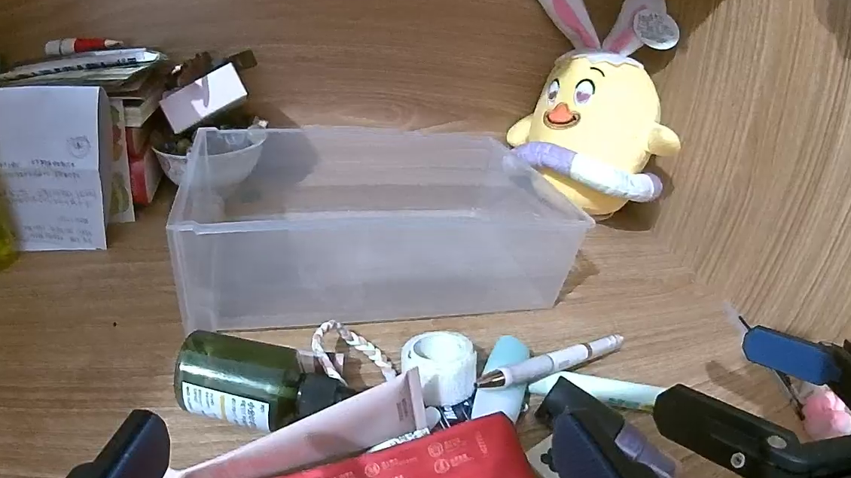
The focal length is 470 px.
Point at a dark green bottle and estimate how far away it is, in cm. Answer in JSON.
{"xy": [242, 382], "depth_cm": 19.6}
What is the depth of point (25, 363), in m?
0.227
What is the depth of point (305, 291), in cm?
26.2
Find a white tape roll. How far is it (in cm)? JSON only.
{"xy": [446, 361], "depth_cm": 22.7}
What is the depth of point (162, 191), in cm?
41.4
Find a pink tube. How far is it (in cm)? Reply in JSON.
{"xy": [384, 412], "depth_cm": 19.4}
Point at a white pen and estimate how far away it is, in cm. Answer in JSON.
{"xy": [535, 368], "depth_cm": 23.0}
